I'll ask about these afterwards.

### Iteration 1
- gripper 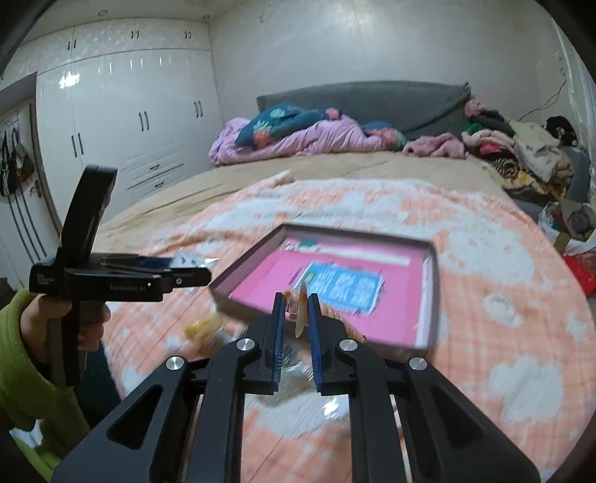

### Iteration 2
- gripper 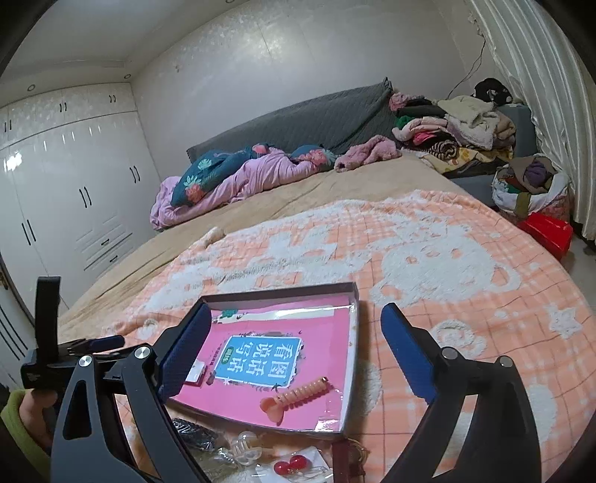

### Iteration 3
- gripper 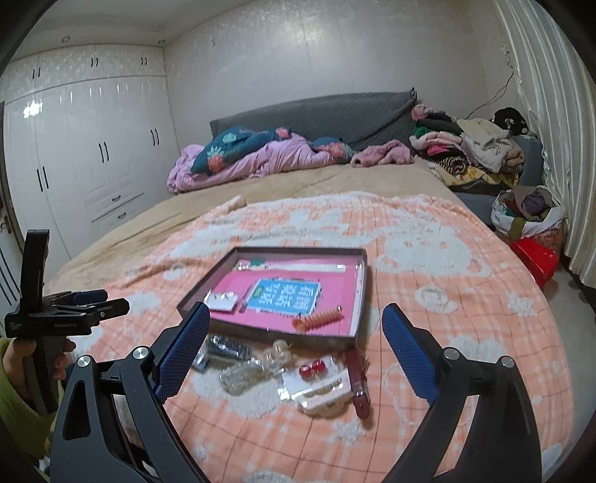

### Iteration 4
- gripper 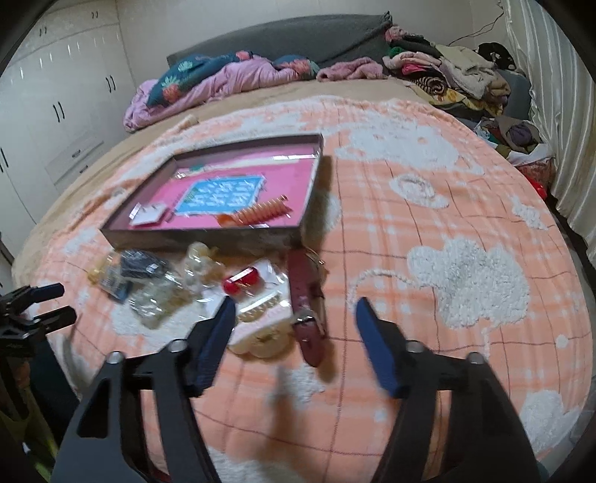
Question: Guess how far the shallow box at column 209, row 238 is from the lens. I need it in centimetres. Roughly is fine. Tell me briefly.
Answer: Roughly 21 centimeters from the viewpoint.

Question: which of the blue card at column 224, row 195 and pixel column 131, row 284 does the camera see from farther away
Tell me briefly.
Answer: The blue card at column 224, row 195.

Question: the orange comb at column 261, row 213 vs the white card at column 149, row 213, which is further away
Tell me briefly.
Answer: It would be the white card.

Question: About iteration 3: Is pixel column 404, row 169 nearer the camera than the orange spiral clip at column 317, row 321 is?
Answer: no

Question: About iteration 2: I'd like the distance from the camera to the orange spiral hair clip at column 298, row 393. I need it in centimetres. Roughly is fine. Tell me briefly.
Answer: I'd say 21 centimeters.

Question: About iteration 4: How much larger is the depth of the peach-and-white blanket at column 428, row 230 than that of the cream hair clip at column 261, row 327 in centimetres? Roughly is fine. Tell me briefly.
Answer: About 5 centimeters.

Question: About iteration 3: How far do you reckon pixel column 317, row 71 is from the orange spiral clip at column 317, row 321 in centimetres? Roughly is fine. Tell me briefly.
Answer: 237 centimeters

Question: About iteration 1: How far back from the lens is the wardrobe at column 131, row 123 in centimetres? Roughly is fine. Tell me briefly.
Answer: Depth: 160 centimeters.

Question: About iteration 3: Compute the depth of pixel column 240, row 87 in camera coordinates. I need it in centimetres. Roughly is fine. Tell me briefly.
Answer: It's roughly 207 centimeters from the lens.

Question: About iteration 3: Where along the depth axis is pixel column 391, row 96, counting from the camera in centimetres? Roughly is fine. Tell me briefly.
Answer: Somewhere near 165 centimeters.

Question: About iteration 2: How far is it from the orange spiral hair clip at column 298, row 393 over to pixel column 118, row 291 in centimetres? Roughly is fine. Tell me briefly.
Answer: The distance is about 92 centimeters.

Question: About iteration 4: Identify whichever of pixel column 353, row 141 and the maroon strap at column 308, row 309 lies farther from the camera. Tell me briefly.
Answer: I'd go with pixel column 353, row 141.

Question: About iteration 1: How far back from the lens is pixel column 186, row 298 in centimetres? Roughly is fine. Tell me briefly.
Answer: It's about 35 centimeters away.

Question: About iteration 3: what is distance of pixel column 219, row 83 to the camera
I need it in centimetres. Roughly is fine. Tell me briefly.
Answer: 210 centimeters or so.

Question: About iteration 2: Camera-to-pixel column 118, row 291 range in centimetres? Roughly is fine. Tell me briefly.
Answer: It's roughly 74 centimeters from the lens.

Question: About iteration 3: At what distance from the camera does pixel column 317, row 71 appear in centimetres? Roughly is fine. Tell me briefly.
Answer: Pixel column 317, row 71 sits about 181 centimeters away.

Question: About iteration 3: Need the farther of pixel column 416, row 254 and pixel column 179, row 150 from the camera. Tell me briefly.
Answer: Pixel column 179, row 150 sits farther back.

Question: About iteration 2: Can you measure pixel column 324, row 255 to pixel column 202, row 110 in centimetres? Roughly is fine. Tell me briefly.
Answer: Roughly 247 centimeters.

